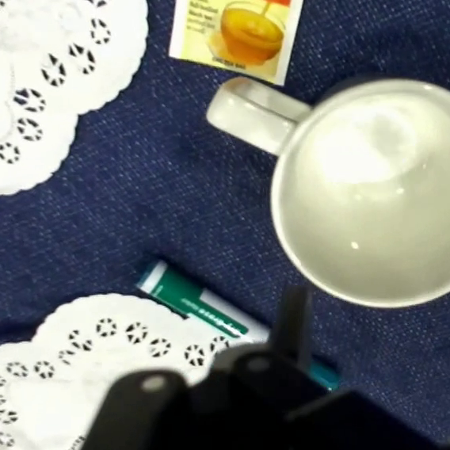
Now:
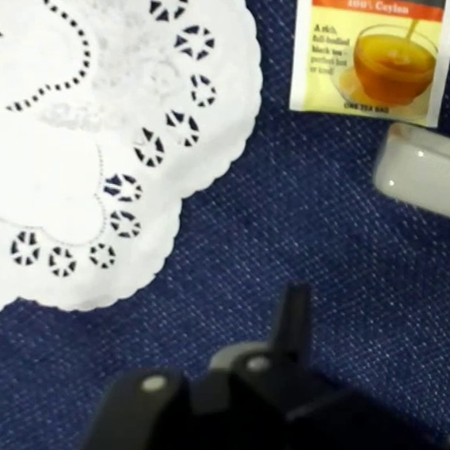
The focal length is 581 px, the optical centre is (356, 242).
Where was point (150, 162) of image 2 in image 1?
[54, 82]
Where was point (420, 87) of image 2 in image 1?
[270, 53]
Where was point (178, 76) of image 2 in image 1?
[81, 17]
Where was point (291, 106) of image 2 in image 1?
[171, 54]
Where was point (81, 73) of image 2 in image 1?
[0, 3]
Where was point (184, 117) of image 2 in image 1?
[83, 50]
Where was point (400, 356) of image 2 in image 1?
[247, 261]
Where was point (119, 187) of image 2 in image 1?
[26, 99]
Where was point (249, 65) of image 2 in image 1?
[137, 17]
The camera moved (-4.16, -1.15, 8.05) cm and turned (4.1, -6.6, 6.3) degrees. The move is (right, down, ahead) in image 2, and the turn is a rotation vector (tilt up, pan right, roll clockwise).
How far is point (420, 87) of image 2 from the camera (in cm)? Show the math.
Same point in image 1: (270, 53)
Lens distortion: small
Corrected for the turn = (270, 53) rotated by (-4.1, 6.6, -6.3) degrees = (321, 106)
Parallax in x = 321 - 420 = -99 px
Pixels from centre = 321 - 356 = -35 px
Depth = (focal length * move right - pixels from centre * move ahead) / parallax = (581 * (-4.16) - (-35) * 8.05) / (-99) = (-2416.96 - (-281.75)) / (-99) = -2135.21 / (-99) = 21.6 cm
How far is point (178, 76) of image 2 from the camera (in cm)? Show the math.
Same point in image 1: (81, 17)
Lens distortion: small
Corrected for the turn = (81, 17) rotated by (-4.1, 6.6, -6.3) degrees = (145, 98)
Parallax in x = 145 - 178 = -33 px
Pixels from centre = 145 - 356 = -211 px
Depth = (focal length * move right - pixels from centre * move ahead) / parallax = (581 * (-4.16) - (-211) * 8.05) / (-33) = (-2416.96 - (-1698.55)) / (-33) = -718.41 / (-33) = 21.8 cm
